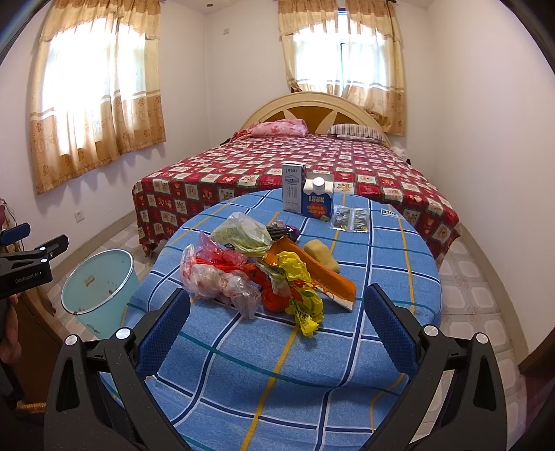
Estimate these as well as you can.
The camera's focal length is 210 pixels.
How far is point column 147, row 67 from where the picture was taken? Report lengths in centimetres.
Somewhere near 143.3 centimetres.
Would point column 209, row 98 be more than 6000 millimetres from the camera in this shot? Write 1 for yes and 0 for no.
0
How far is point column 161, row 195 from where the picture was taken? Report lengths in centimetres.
Estimated at 103.9 centimetres.
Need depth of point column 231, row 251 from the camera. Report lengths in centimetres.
34.4 centimetres from the camera.
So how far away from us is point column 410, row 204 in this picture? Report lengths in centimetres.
Roughly 65.8 centimetres from the viewpoint.
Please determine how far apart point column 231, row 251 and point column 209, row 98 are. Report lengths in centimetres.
It comes to 308.4 centimetres.
